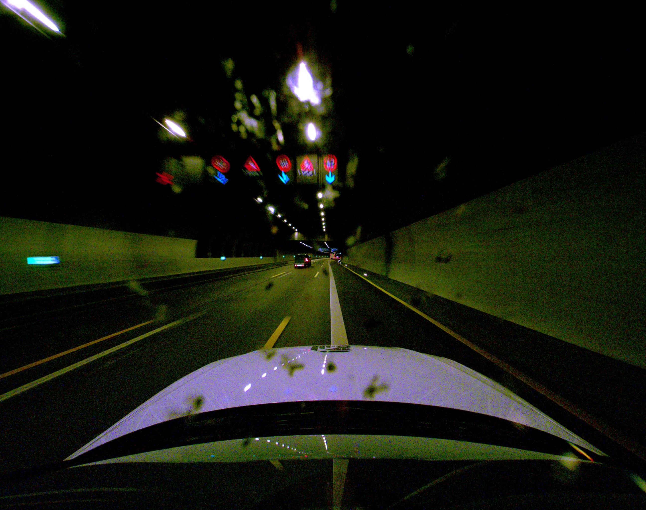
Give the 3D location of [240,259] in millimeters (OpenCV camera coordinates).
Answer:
(-12459, 832, 34685)

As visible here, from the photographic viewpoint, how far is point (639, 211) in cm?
325

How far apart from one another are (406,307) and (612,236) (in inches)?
177

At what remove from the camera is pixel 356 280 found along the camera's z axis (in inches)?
635

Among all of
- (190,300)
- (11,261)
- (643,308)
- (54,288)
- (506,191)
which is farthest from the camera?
(54,288)

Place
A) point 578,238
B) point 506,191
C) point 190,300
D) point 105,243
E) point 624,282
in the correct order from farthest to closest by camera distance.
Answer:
1. point 105,243
2. point 190,300
3. point 506,191
4. point 578,238
5. point 624,282

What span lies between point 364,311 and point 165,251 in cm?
1817

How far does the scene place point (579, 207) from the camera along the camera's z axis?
3.99m

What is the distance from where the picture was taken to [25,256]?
1008cm

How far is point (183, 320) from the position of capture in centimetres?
591

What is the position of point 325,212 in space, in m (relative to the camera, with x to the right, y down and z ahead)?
(-0.27, -5.08, 30.31)

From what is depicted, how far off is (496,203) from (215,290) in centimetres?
1097

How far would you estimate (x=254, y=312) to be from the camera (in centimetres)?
664

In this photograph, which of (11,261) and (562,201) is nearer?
(562,201)

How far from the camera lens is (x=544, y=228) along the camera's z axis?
467cm

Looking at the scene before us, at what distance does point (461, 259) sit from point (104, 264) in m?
17.8

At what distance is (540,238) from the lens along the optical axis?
15.7 feet

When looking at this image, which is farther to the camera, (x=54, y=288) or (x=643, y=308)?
(x=54, y=288)

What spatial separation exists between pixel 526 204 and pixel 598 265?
1.71 meters

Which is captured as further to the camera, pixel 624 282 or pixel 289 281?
pixel 289 281

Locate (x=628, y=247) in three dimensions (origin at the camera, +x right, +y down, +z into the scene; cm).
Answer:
(421, -8, 338)

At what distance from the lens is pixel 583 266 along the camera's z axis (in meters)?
3.99

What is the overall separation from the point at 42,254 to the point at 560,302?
707 inches
